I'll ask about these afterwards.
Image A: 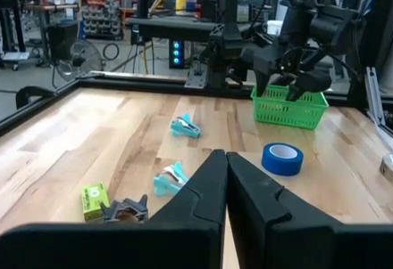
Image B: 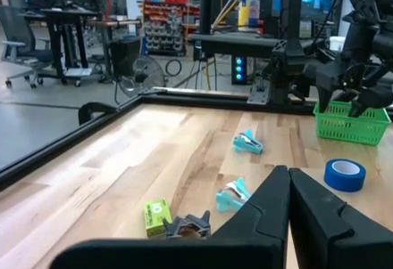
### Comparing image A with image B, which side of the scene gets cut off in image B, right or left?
right

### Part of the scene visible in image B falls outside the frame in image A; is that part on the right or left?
left

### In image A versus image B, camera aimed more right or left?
right

